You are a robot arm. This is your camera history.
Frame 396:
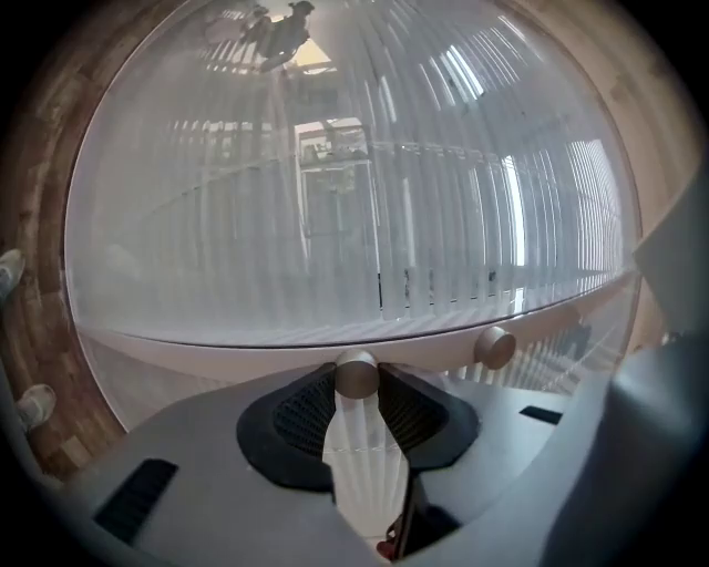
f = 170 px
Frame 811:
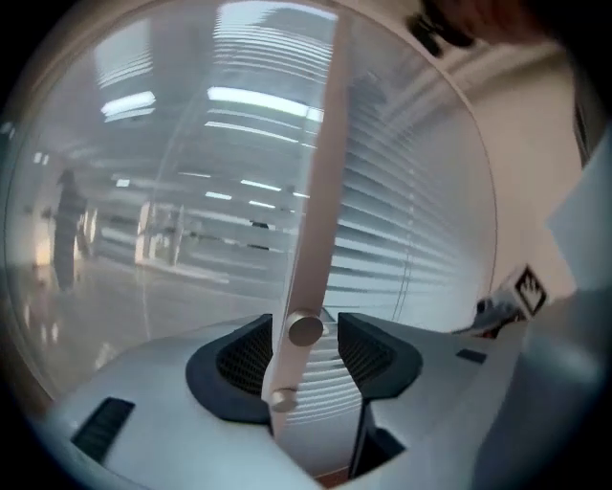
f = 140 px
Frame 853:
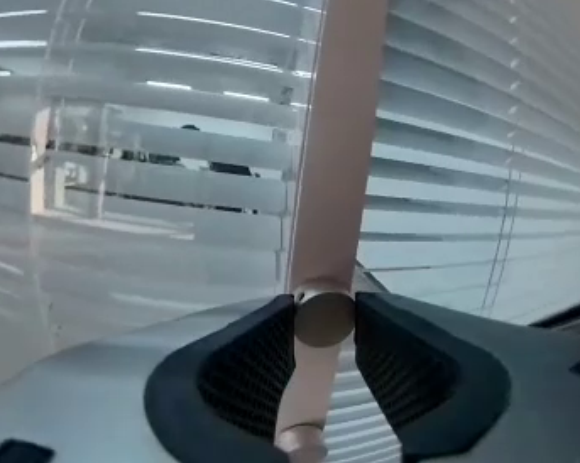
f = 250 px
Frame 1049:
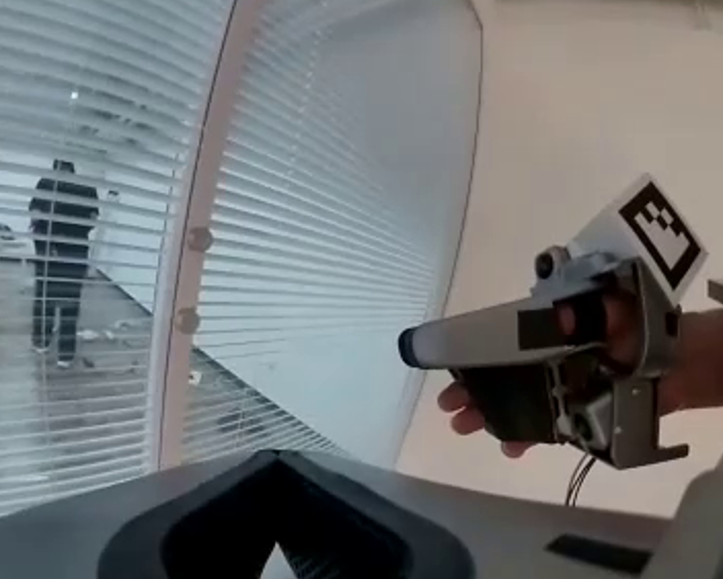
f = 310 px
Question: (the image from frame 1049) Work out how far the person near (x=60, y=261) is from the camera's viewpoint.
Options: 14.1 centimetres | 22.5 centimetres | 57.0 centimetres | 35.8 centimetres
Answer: 22.5 centimetres

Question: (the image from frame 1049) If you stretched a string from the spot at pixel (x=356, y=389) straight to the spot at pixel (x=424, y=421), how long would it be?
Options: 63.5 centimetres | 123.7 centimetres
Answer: 63.5 centimetres

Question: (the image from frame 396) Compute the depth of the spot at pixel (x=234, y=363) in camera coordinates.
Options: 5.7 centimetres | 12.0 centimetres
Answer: 12.0 centimetres

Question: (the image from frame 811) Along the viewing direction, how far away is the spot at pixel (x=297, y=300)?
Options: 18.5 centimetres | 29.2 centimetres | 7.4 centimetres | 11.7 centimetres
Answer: 11.7 centimetres

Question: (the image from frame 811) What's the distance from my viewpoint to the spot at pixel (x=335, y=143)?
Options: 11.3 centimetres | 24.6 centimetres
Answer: 11.3 centimetres

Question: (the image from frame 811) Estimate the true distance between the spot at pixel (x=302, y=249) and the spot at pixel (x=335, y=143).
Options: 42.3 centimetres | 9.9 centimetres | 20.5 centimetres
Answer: 9.9 centimetres

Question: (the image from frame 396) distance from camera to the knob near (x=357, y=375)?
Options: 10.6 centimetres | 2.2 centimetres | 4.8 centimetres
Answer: 10.6 centimetres

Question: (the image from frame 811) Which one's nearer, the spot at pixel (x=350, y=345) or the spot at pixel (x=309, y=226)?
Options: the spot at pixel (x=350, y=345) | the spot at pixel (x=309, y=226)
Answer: the spot at pixel (x=350, y=345)

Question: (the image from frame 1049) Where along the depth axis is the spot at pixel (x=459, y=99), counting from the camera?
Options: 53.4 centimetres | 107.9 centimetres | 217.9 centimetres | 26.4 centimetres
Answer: 107.9 centimetres

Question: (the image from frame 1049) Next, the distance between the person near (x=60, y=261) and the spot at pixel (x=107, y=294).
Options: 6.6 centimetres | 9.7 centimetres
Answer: 6.6 centimetres

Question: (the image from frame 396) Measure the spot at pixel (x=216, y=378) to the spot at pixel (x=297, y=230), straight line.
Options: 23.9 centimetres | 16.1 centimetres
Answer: 16.1 centimetres

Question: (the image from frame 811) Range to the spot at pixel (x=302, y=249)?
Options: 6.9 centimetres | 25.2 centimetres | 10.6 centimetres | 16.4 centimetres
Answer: 10.6 centimetres

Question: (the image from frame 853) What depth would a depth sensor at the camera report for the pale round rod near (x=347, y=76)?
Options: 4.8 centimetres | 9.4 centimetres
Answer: 9.4 centimetres

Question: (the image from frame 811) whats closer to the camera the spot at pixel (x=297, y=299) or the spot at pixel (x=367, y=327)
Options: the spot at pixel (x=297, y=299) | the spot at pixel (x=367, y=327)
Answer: the spot at pixel (x=367, y=327)

